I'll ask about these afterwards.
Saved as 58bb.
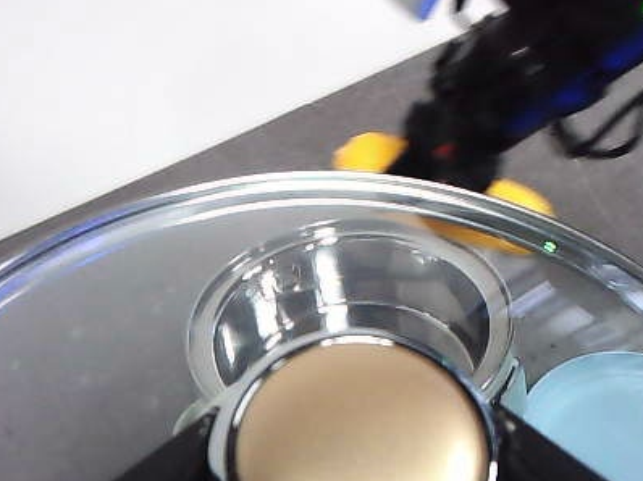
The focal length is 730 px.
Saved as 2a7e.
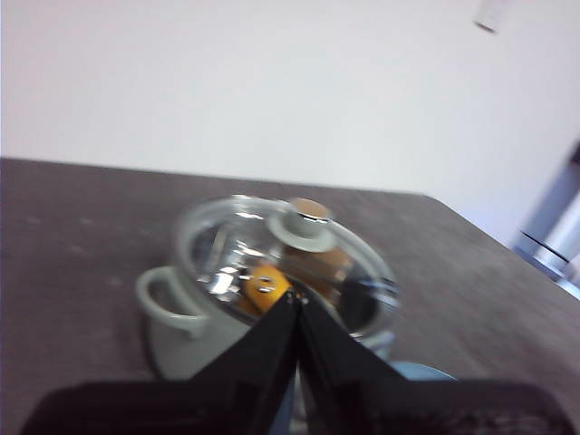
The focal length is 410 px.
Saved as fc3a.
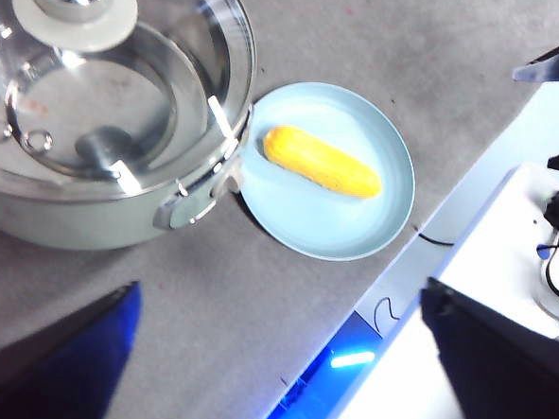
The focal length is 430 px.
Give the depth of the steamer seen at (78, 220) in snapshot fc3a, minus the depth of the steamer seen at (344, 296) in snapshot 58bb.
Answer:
9.6 centimeters
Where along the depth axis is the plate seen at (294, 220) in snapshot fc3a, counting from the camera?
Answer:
43.2 centimeters
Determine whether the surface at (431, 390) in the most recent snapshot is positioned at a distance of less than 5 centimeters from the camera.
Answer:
No
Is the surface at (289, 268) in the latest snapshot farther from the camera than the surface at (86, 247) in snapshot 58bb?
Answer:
Yes
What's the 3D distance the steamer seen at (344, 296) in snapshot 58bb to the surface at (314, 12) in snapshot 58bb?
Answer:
85.5 centimeters
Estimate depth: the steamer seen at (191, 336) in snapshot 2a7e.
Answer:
33.9 centimeters
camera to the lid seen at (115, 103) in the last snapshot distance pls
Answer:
38.1 centimeters
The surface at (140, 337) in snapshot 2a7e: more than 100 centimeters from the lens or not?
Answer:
No
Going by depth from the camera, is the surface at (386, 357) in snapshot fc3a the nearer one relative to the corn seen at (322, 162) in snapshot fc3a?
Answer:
Yes
